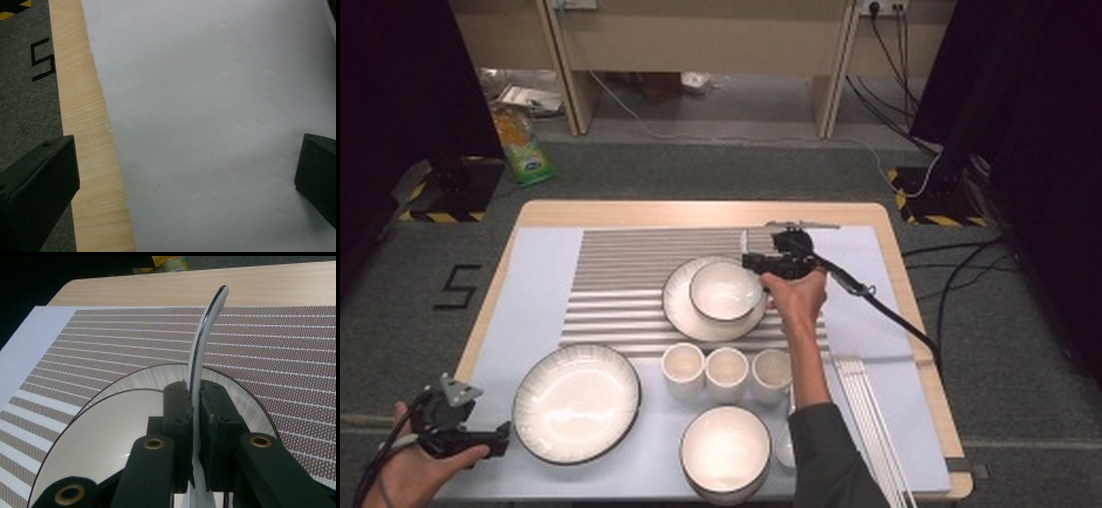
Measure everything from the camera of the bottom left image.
Pixel (31,434) sits deeper in the scene than the white bowl @ (113,431), by 0.11 meters.
Pixel (260,271) has a depth from the camera of 0.32 meters.
From where the picture was taken, pixel (272,261) is about 1.30 meters away.
The camera sees pixel (205,303) at a depth of 0.33 meters.
Weighing pixel (75,433) against pixel (112,377) for camera distance, the nearer is pixel (75,433).
The estimated distance from pixel (100,378) to the white bowl @ (113,431) is 0.13 meters.
Pixel (205,303) lies at a distance from pixel (75,433) of about 0.24 meters.
